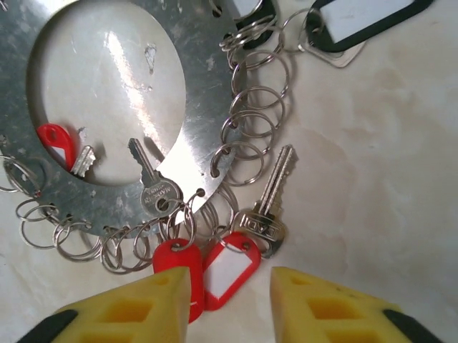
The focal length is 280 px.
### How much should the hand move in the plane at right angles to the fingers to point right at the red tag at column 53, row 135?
Left 9.2 centimetres and up 2.8 centimetres.

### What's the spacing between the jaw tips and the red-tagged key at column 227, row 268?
4.3 centimetres.

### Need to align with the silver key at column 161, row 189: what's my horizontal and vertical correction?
Left 3.2 centimetres and up 0.9 centimetres.

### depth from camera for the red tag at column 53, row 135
14.5 centimetres.

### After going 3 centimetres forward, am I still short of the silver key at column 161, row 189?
Yes.

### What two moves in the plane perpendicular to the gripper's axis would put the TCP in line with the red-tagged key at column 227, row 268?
Left 0.1 centimetres and down 2.7 centimetres.

